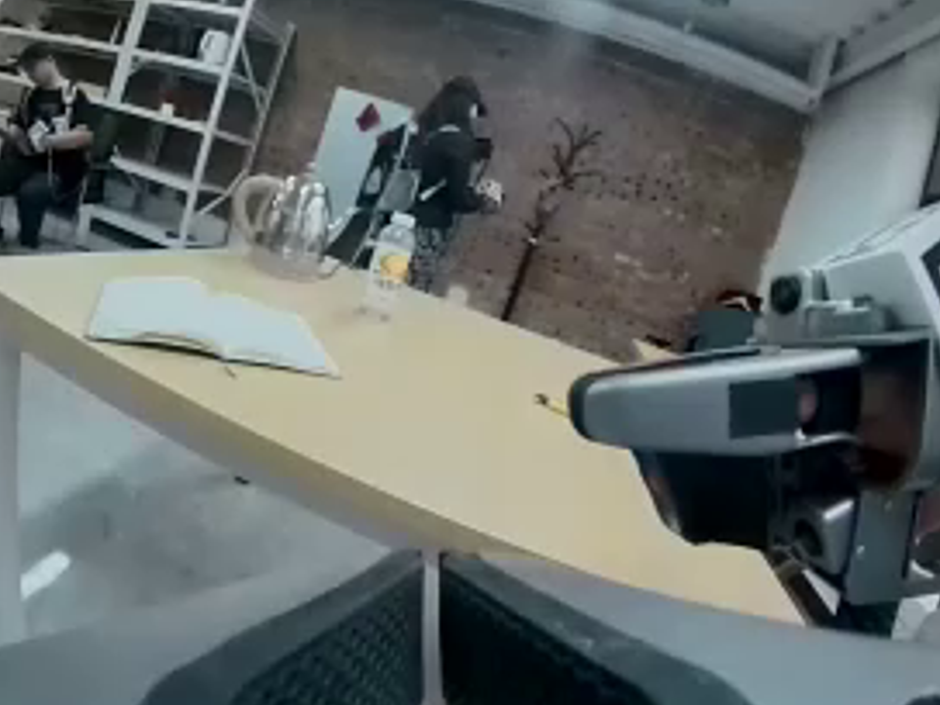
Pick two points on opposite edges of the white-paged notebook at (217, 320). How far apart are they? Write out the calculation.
Physical size ≈ 28.1 cm
Edges: (99, 301), (314, 337)
Size in pixels = √((314 − 99)² + (337 − 301)²) = 218 px
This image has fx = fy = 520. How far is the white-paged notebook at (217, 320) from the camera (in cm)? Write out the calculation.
Distance from the camera = focal length × physical size ÷ size in pixels = 520 × 28.1 ÷ 218 = 67.0 cm
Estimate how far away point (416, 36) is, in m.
3.609
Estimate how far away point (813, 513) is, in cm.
17.3
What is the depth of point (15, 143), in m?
2.334
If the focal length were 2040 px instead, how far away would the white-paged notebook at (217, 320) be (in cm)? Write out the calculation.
Distance from the camera = focal length × physical size ÷ size in pixels = 2040 × 28.1 ÷ 218 = 263.0 cm
